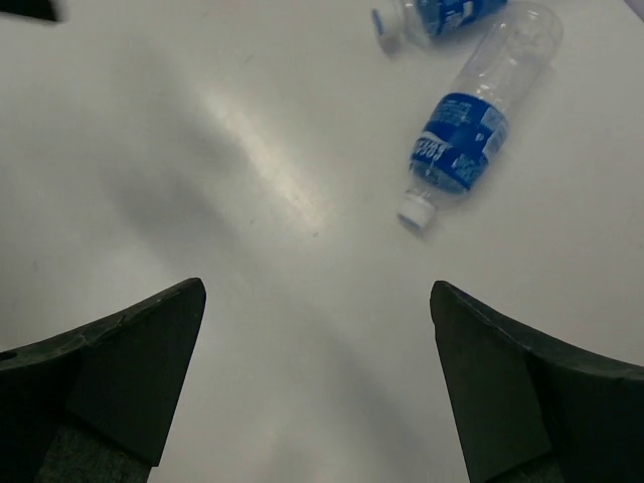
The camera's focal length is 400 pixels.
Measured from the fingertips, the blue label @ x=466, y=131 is 23.4cm away.
